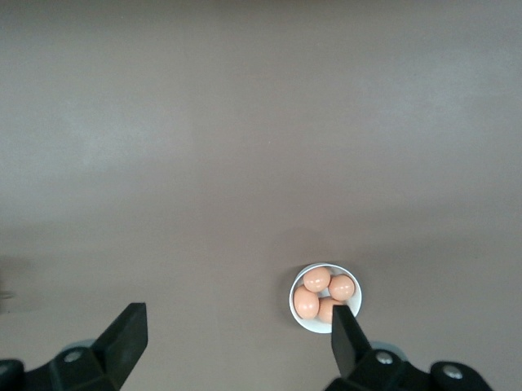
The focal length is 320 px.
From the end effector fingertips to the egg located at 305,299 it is 37 centimeters.
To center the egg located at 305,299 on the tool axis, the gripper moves 8 centimeters right and 15 centimeters down.
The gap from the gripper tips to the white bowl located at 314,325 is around 40 centimeters.
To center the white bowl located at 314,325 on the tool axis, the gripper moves 10 centimeters right and 19 centimeters down.
